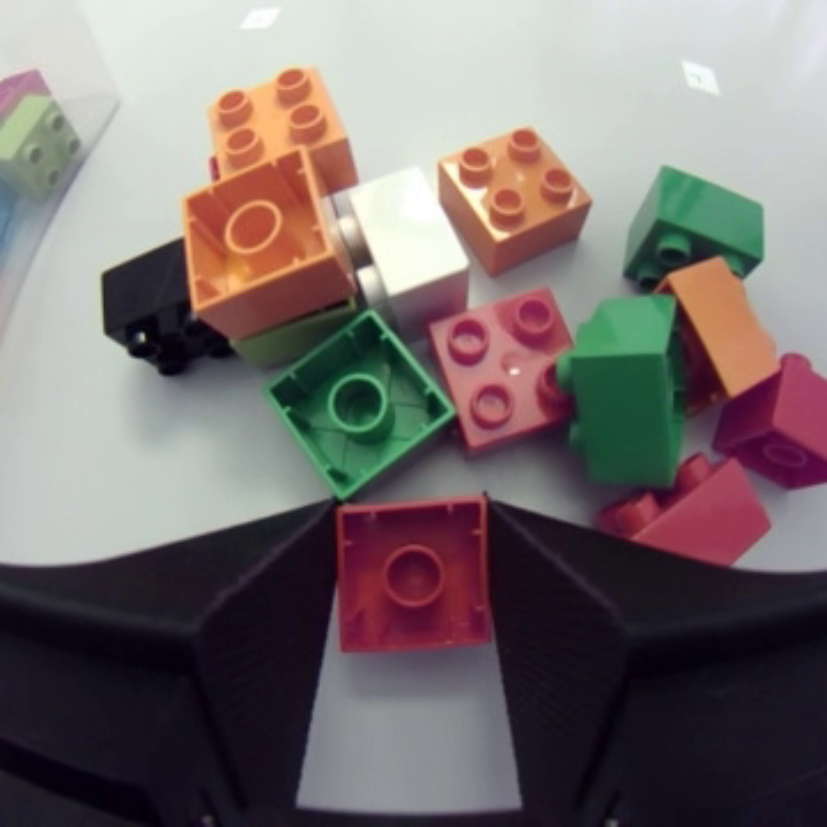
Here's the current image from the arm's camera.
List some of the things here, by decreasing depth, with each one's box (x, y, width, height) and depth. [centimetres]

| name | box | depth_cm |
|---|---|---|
| orange toy brick | [439, 129, 151, 147] | 12.9 |
| green toy brick | [230, 299, 128, 69] | 12.2 |
| green toy brick | [266, 310, 189, 188] | 11.9 |
| black toy brick | [101, 239, 133, 135] | 11.3 |
| green toy brick | [625, 165, 140, 124] | 11.1 |
| orange toy brick | [209, 67, 149, 126] | 11.1 |
| orange toy brick | [181, 149, 175, 191] | 10.1 |
| orange toy brick | [655, 257, 124, 159] | 10.1 |
| green toy brick | [556, 294, 129, 195] | 9.3 |

